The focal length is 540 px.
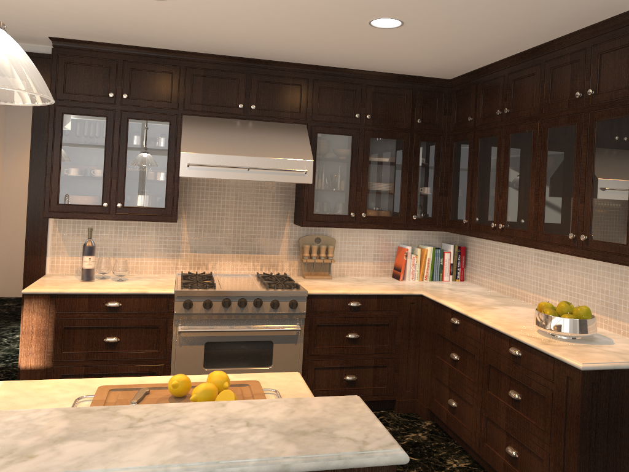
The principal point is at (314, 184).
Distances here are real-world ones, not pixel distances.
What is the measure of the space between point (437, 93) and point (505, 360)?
2.24m

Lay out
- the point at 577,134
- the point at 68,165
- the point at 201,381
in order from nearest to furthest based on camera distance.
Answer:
the point at 201,381, the point at 577,134, the point at 68,165

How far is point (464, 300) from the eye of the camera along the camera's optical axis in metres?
3.78

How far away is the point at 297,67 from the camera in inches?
164

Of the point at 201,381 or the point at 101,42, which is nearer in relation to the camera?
the point at 201,381

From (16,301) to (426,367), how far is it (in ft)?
18.1

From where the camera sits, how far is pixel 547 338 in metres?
2.86

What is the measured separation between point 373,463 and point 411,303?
3.03m

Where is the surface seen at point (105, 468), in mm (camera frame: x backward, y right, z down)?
(-1018, -391, 531)

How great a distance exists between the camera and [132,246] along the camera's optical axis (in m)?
4.18

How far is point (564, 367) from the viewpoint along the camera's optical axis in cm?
256

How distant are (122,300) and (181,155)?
1.04 m

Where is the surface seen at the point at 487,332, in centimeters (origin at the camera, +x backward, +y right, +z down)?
(-323, 103, 88)

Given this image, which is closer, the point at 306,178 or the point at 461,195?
the point at 306,178

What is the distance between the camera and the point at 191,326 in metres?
3.68

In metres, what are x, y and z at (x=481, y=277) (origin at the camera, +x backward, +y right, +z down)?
(-4.42, 1.37, 0.76)

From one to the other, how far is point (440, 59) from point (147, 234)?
2.55m

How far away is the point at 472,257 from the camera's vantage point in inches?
181

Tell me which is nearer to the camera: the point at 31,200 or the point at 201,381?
the point at 201,381

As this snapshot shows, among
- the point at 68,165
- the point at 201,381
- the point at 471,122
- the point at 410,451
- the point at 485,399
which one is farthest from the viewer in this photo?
the point at 471,122

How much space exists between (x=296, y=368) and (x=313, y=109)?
192 cm

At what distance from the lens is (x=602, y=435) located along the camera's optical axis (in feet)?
8.13

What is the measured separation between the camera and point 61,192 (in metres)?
3.79
